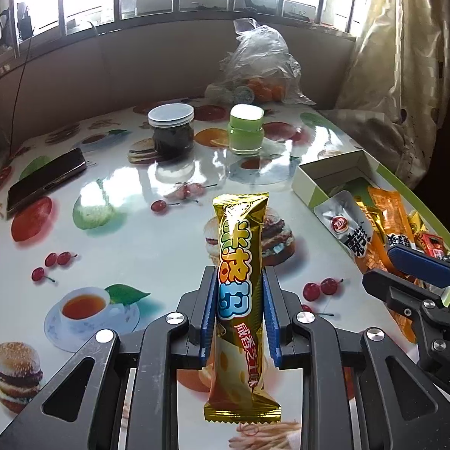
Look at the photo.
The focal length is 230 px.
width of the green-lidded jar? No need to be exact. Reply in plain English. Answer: That'd be about 5 centimeters.
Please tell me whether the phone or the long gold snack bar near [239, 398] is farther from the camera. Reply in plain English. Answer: The farther one is the phone.
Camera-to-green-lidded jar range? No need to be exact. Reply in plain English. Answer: 32 centimeters, roughly.
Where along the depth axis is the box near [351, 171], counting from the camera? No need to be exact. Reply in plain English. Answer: Roughly 33 centimeters.
